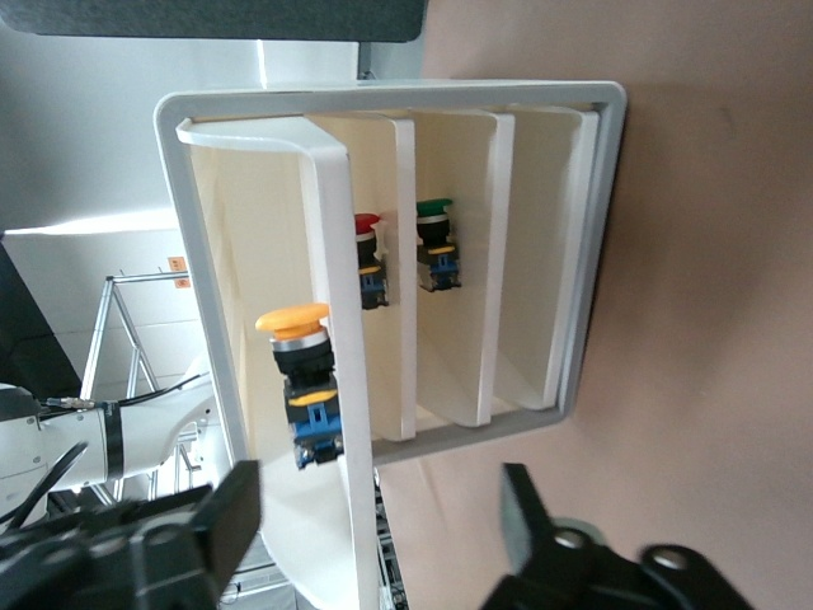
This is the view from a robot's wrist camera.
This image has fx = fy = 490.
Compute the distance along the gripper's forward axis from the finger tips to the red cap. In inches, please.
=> 9.8
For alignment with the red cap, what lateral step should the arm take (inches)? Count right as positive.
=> -1.1
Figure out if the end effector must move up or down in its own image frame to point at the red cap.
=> up
